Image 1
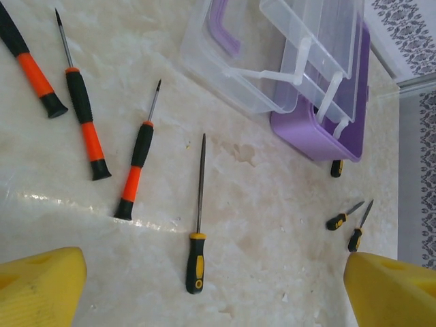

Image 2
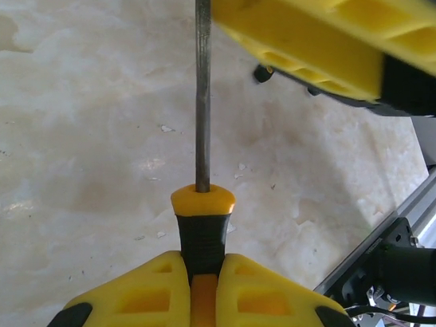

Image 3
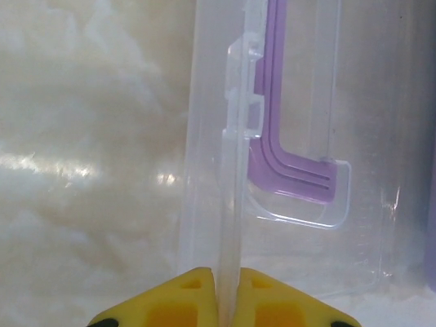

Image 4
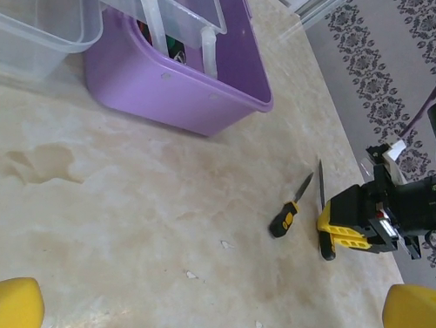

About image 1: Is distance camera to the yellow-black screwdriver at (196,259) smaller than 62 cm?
yes
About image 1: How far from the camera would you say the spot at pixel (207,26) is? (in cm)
about 33.1 cm
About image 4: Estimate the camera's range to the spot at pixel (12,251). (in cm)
about 17.4 cm
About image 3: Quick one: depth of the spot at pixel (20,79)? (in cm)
about 15.0 cm
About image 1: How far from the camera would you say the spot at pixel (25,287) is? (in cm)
about 6.6 cm
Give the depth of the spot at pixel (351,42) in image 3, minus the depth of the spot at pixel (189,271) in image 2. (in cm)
11.7 cm
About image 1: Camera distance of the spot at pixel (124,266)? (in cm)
about 24.1 cm
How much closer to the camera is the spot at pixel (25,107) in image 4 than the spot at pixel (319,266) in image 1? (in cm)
22.9 cm
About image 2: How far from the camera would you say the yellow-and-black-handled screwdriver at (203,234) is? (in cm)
about 8.2 cm
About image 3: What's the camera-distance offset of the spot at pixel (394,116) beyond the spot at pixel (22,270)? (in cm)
about 5.9 cm
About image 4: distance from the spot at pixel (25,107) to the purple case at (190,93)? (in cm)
about 11.1 cm
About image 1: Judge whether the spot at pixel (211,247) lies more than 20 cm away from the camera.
yes
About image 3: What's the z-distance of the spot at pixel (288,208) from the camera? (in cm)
about 19.1 cm
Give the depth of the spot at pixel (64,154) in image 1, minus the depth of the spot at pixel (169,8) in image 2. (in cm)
-4.9 cm
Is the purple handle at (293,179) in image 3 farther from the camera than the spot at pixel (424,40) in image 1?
no
